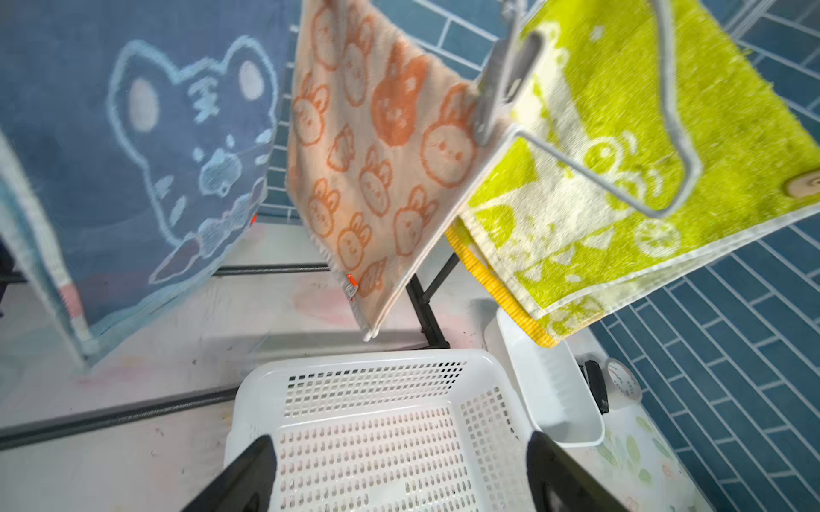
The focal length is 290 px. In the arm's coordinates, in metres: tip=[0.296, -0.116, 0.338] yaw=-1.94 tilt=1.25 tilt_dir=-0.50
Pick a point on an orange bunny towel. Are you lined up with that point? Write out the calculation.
Orange bunny towel: at (388, 162)
Spot straight below the gripper: below the image
Gap right in the image ≈ -0.003 m
Gap up in the image ≈ 0.221 m
Image right, in the arm's axes = (cos(yaw), sin(yaw)) = (cos(-1.94), sin(-1.94)) = (-0.361, -0.933)
Image up, in the arm's axes = (-sin(yaw), cos(yaw)) = (0.933, -0.361)
Move = gap right · image right + gap up · image up = -0.003 · (-0.361, -0.933) + 0.221 · (0.933, -0.361) = (0.207, -0.077) m
New position = tip + move = (0.296, -0.116) + (0.207, -0.077) = (0.503, -0.193) m
Length of the move = √(0.207² + (-0.077)²) = 0.221 m
Lined up (within 0.02 m)? 0.221 ≥ 0.02, so no
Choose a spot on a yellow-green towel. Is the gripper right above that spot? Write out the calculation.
Yellow-green towel: at (562, 251)
Spot straight below the gripper: below the image
Gap right in the image ≈ 0.174 m
Gap up in the image ≈ 0.174 m
Image right, in the arm's axes = (cos(yaw), sin(yaw)) = (cos(-1.94), sin(-1.94)) = (-0.361, -0.933)
Image up, in the arm's axes = (-sin(yaw), cos(yaw)) = (0.933, -0.361)
Move = gap right · image right + gap up · image up = 0.174 · (-0.361, -0.933) + 0.174 · (0.933, -0.361) = (0.100, -0.225) m
New position = tip + move = (0.296, -0.116) + (0.100, -0.225) = (0.396, -0.341) m
Length of the move = √(0.100² + (-0.225)²) = 0.246 m
Lined up (within 0.02 m)? 0.246 ≥ 0.02, so no
